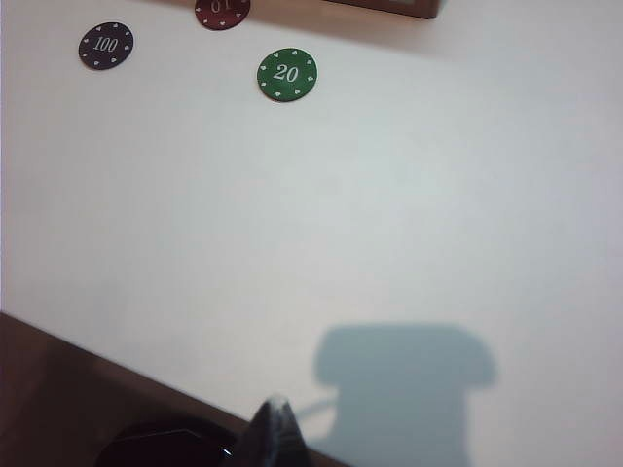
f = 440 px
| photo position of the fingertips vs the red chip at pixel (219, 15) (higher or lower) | lower |
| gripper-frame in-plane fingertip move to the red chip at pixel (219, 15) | 0.06 m to the left and 0.05 m up |
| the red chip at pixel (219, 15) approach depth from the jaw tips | 0.27 m |
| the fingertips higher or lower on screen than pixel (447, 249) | lower |
